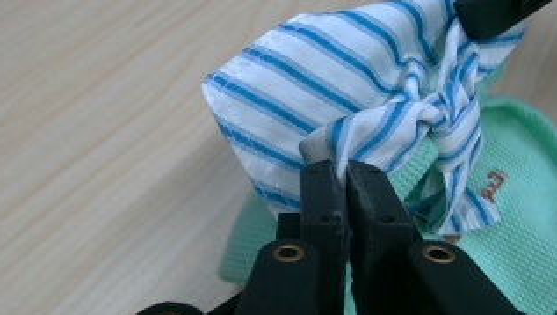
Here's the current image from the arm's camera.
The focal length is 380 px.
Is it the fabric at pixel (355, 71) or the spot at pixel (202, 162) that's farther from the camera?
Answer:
The spot at pixel (202, 162)
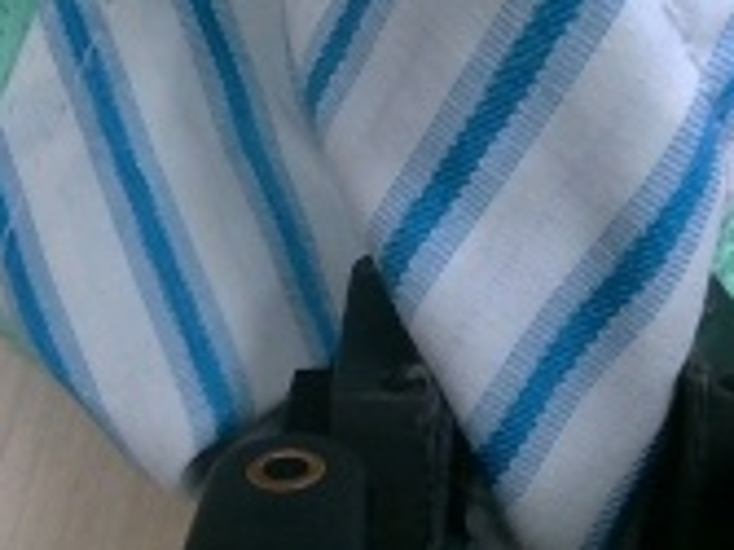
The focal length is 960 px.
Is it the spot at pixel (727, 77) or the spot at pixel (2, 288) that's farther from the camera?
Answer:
The spot at pixel (2, 288)
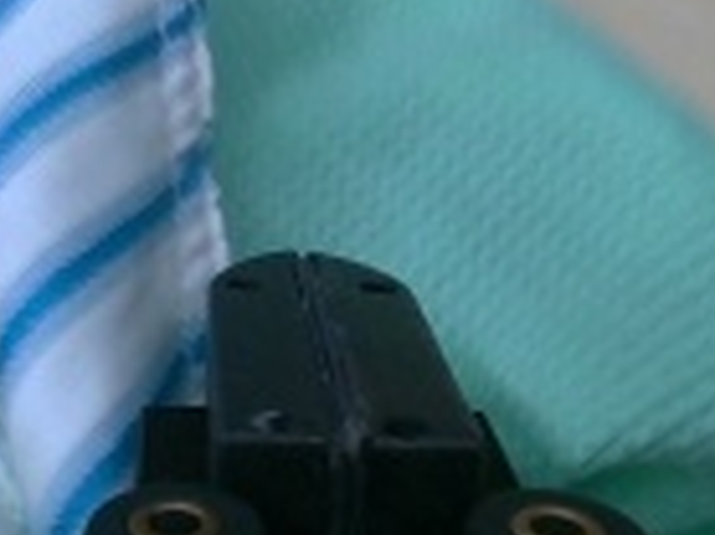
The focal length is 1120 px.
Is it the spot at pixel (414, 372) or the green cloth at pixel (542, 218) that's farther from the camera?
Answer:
The green cloth at pixel (542, 218)
